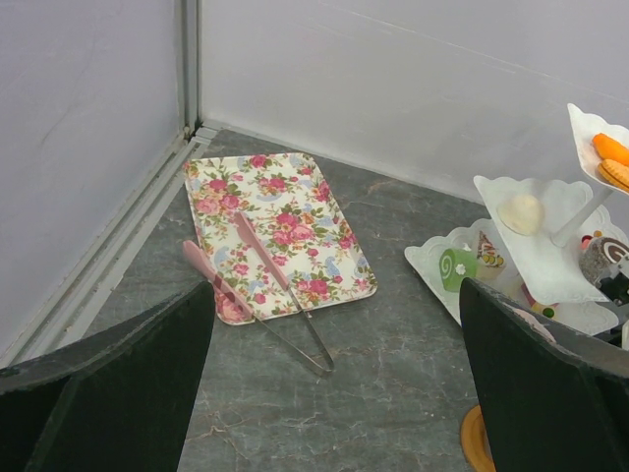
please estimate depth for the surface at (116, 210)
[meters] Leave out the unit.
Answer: 0.632
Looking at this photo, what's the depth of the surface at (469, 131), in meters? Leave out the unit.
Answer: 0.695
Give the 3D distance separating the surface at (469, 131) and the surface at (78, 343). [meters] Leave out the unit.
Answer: 0.704
